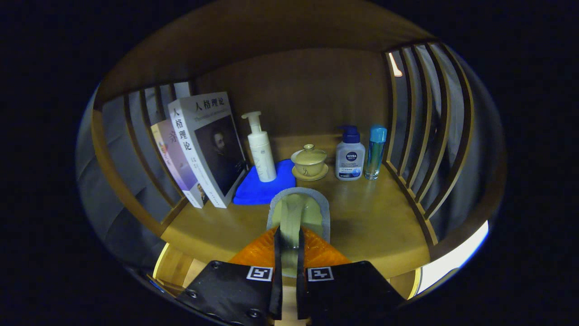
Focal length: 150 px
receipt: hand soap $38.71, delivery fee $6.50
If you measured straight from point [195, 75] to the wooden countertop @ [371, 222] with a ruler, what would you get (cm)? 59.0 centimetres.
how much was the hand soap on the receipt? $38.71
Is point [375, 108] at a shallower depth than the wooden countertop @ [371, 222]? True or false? False.
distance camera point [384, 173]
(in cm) 33.1 centimetres.
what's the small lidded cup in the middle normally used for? it's normally used for brewing and drinking tea.
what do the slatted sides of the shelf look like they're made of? wood
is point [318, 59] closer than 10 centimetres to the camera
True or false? False.
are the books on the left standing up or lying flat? standing up
